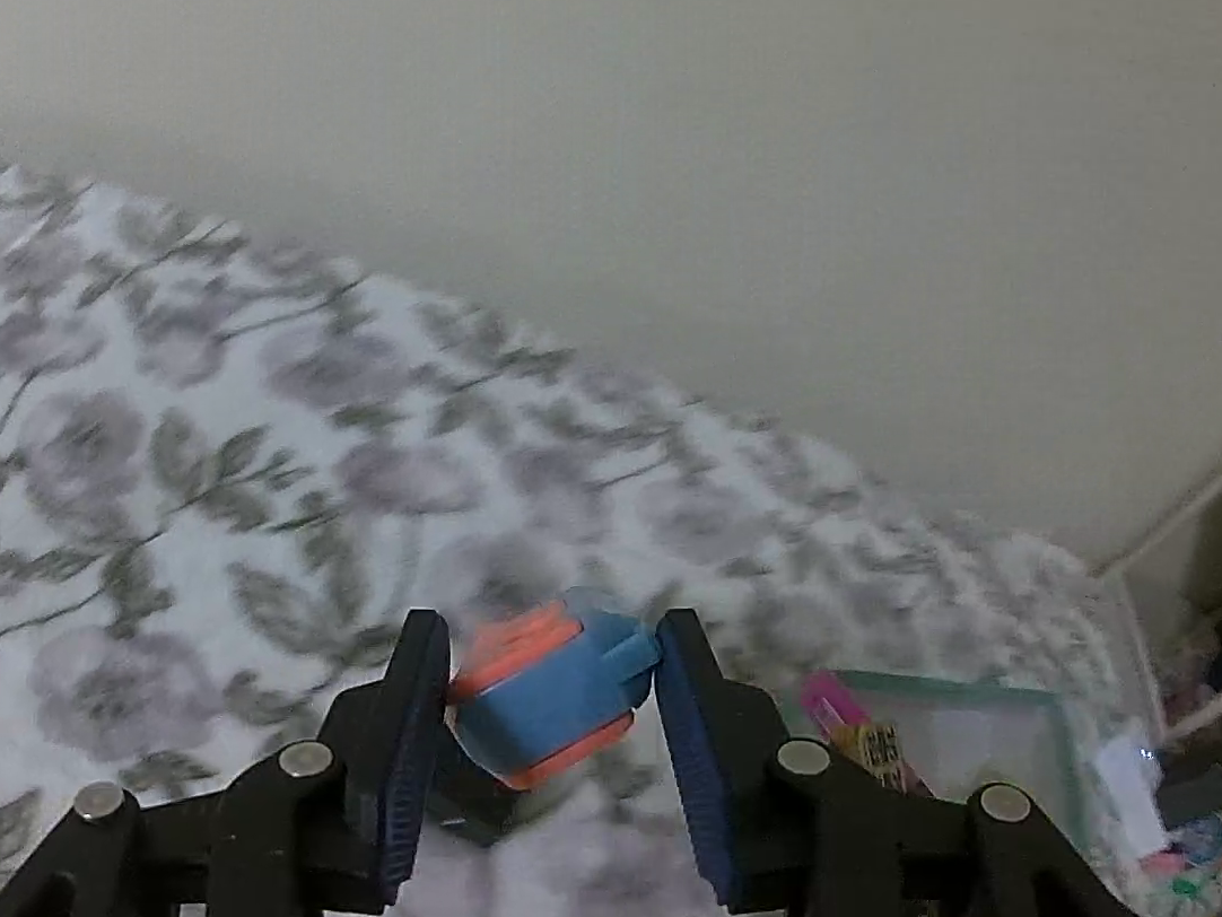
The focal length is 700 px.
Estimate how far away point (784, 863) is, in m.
0.06
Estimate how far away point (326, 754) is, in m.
0.07
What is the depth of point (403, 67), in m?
0.34
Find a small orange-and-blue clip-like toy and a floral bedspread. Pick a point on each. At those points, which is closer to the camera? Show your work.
Small orange-and-blue clip-like toy: at (550, 682), depth ≈ 10.2 cm
Floral bedspread: at (29, 488), depth ≈ 24.1 cm
Comparison: 10.2 < 24.1
Closer: small orange-and-blue clip-like toy
